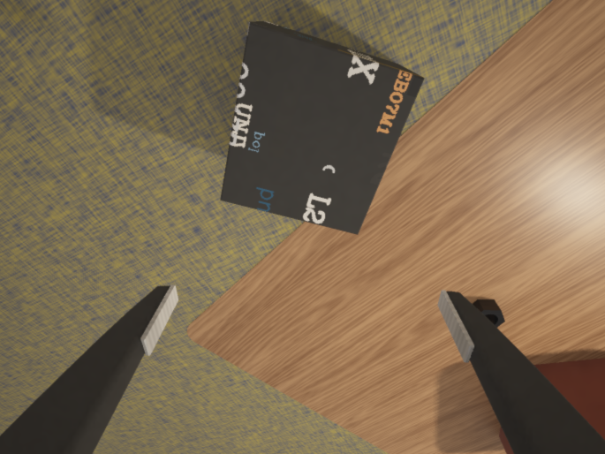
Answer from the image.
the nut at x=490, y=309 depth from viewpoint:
29 cm
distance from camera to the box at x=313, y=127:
17 cm
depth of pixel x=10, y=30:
20 cm
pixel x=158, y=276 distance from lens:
30 cm
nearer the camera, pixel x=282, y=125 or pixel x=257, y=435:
Pixel x=282, y=125
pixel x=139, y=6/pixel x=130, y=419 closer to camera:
Pixel x=139, y=6
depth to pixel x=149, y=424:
42 cm
